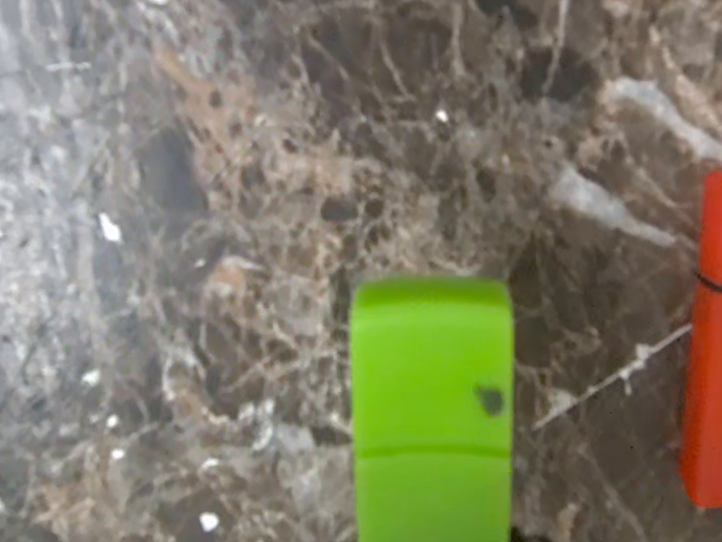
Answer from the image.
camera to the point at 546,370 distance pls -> approx. 12.2 centimeters
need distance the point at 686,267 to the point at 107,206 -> approx. 9.5 centimeters
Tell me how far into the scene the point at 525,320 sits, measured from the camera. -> approx. 11.9 centimeters
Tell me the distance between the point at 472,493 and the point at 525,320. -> approx. 4.1 centimeters
